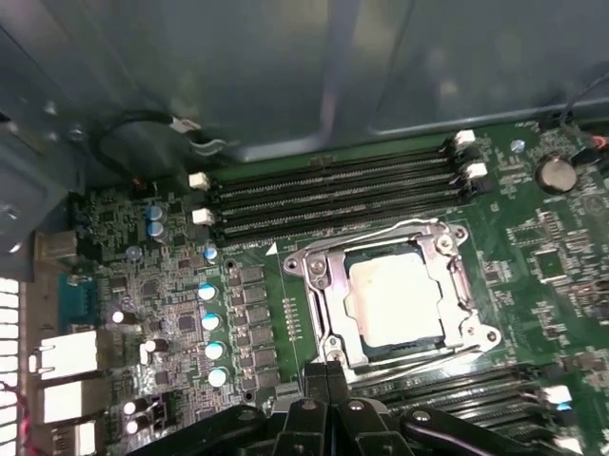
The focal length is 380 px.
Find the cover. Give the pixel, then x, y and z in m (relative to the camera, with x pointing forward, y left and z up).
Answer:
(337, 297), at (0.190, -0.017, -0.033)

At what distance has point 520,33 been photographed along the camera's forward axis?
157 millimetres

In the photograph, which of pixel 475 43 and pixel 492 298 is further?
pixel 492 298

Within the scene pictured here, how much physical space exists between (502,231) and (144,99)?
193 millimetres

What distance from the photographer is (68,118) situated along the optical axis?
0.501 feet

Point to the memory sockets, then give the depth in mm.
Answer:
(333, 195), 212 mm

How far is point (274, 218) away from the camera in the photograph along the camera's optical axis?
207mm

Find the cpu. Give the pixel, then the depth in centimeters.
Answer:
[395,299], 18.9 centimeters

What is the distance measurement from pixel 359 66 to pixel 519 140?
125mm

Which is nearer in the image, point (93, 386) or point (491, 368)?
point (93, 386)

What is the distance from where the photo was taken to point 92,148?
6.41 inches

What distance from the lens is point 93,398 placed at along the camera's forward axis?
0.16m

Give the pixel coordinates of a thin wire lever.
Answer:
[407, 221]

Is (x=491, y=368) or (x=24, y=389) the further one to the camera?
(x=491, y=368)

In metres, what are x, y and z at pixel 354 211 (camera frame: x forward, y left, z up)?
(0.209, -0.029, 0.011)

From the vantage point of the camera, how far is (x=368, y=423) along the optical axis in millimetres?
100

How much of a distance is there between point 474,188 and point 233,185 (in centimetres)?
13.1

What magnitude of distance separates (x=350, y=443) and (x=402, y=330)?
9.9 centimetres

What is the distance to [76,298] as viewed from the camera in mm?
186

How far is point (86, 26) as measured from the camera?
0.385 feet

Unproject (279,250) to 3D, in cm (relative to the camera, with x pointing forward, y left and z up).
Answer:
(20.3, 1.2, -1.0)
